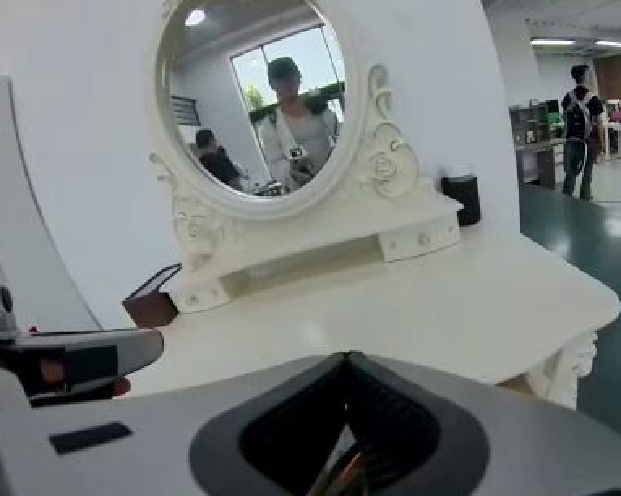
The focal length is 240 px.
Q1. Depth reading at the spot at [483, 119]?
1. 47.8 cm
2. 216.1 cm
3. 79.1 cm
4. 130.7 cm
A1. 1

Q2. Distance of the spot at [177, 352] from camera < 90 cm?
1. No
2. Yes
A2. 2

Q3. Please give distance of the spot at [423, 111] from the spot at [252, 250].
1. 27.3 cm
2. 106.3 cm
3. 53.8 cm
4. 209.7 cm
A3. 3

